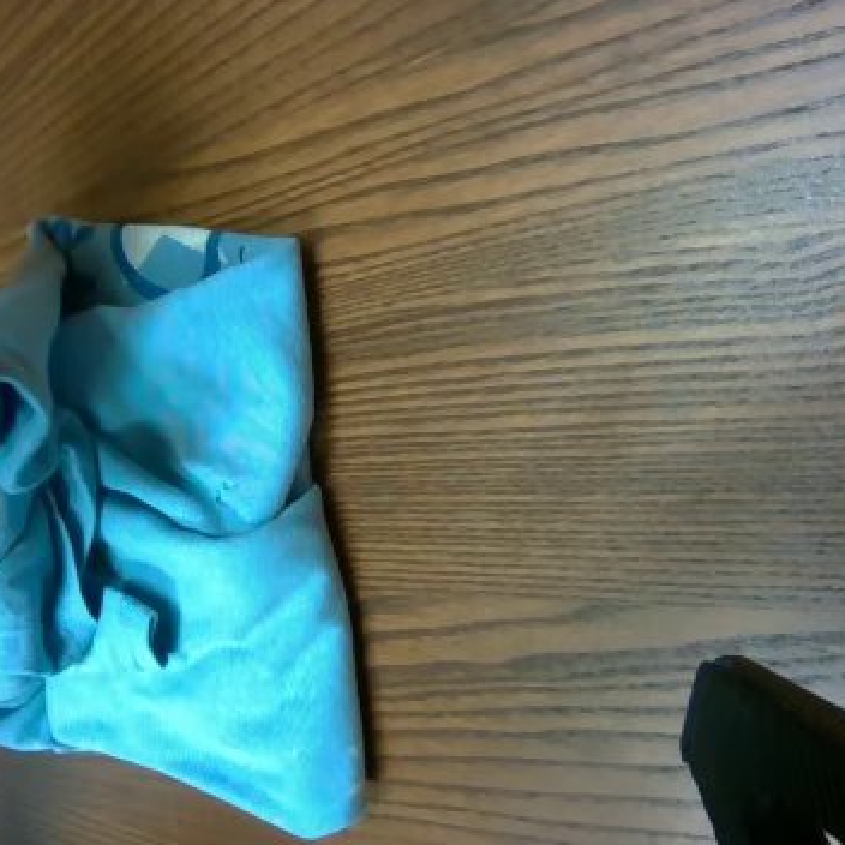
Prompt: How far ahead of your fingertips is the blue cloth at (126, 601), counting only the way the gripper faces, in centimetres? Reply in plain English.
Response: Measured along the approach axis, the fingertips are short of the blue cloth at (126, 601) by 14.9cm.

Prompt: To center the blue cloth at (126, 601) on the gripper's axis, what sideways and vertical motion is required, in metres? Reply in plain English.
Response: To center the blue cloth at (126, 601) on the tool axis, the gripper moves 0.071m to the left and 0.104m down.

